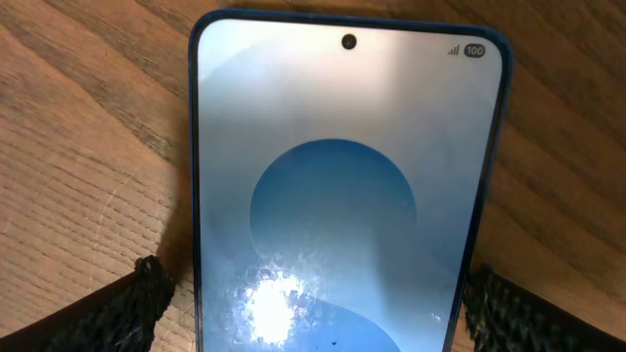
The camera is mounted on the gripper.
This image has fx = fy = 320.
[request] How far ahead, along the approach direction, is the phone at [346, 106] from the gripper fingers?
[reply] 0.7 centimetres
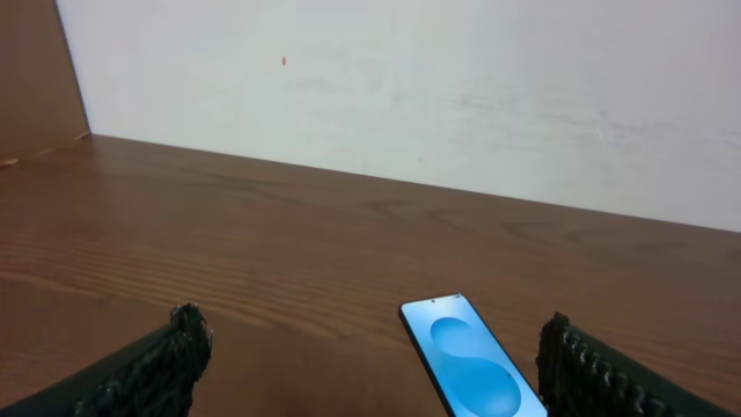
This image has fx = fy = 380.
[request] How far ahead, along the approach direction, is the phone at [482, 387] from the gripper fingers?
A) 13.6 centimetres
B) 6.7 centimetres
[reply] A
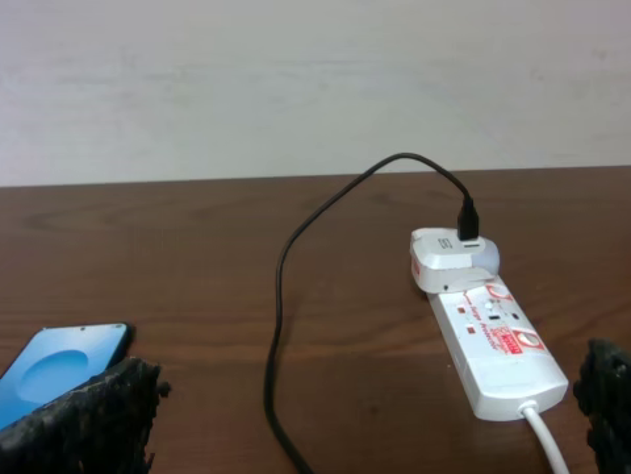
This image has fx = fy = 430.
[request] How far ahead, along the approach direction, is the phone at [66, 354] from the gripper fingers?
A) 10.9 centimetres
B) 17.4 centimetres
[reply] B
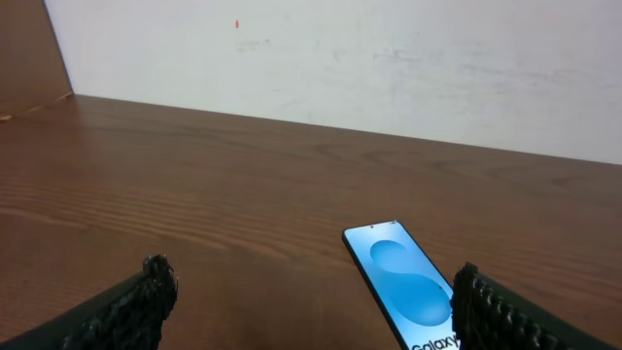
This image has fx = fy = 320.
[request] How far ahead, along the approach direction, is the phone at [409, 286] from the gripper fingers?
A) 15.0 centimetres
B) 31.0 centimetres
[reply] A
